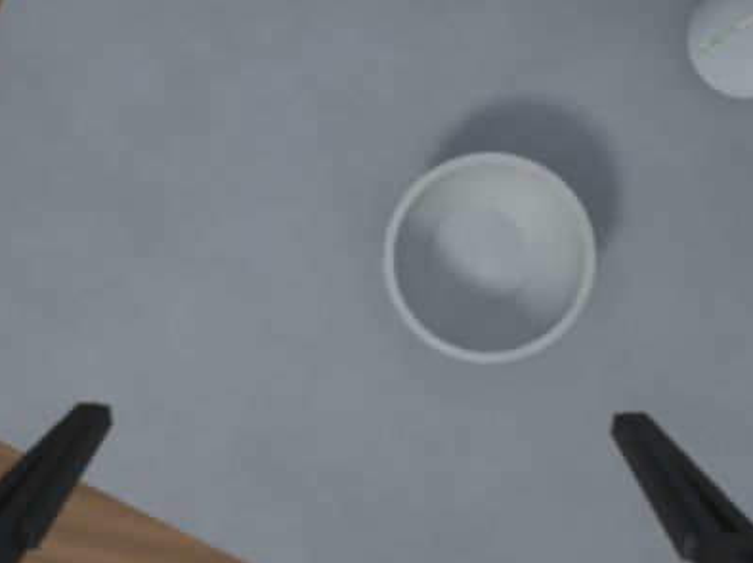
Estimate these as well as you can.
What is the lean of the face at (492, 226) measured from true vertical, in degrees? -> 90°
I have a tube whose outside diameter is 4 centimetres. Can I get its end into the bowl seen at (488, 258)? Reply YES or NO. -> YES
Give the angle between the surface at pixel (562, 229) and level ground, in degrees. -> 58°
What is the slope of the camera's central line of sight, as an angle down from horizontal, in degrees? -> 84°
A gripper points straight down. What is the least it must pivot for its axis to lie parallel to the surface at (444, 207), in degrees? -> 44°
